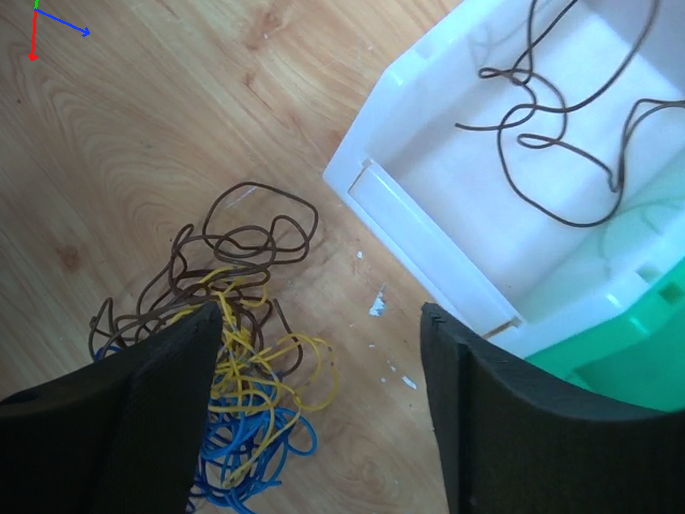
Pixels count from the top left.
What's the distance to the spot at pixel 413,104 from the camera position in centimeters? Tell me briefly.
It's roughly 19.1cm from the lens.
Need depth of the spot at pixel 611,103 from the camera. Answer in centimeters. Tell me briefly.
Its depth is about 23.9cm.
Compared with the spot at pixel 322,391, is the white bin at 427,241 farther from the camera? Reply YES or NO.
NO
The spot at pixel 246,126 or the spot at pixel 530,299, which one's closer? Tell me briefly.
It looks like the spot at pixel 530,299 is nearer.
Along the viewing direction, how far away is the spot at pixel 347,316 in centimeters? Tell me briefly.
I'd say 24.2cm.
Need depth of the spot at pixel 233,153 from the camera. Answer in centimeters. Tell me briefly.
That's 25.4cm.
